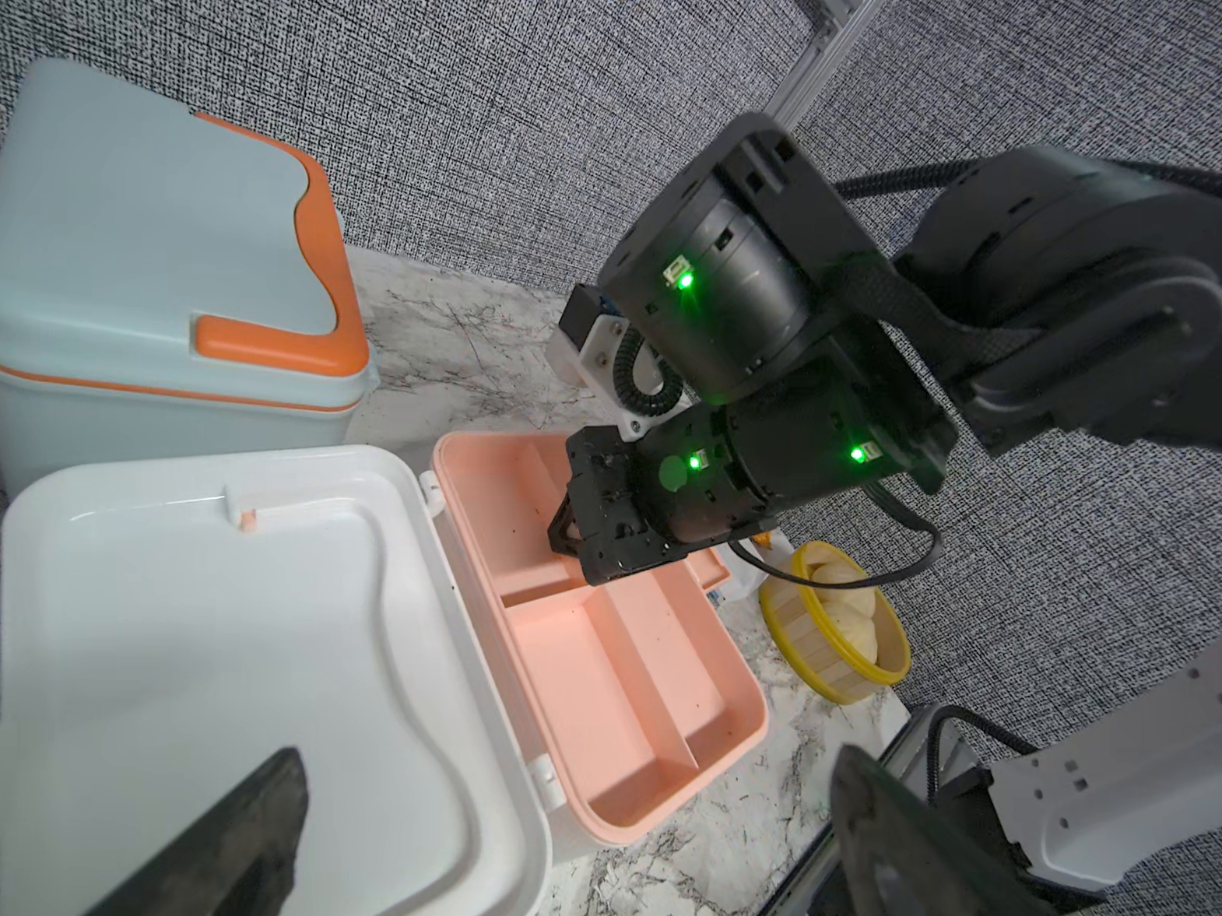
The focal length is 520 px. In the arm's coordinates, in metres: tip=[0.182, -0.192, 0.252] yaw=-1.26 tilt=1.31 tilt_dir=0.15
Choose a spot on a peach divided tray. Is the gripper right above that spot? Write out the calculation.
Peach divided tray: at (601, 672)
Where the gripper would land: (347, 899)
Error right in the picture ≈ 0.121 m
Error up in the picture ≈ 0.111 m
Picture right, in the arm's axes = (cos(yaw), sin(yaw)) = (cos(-1.26), sin(-1.26)) = (0.306, -0.952)
Picture up, in the arm's axes = (-sin(yaw), cos(yaw)) = (0.952, 0.306)
Move = error right · picture right + error up · picture up = 0.121 · (0.306, -0.952) + 0.111 · (0.952, 0.306) = (0.143, -0.081) m
Goal = tip + move = (0.182, -0.192) + (0.143, -0.081) = (0.325, -0.273) m
Distance to move = √(0.143² + (-0.081)²) = 0.164 m
Lined up (within 0.02 m)? 0.164 ≥ 0.02, so no
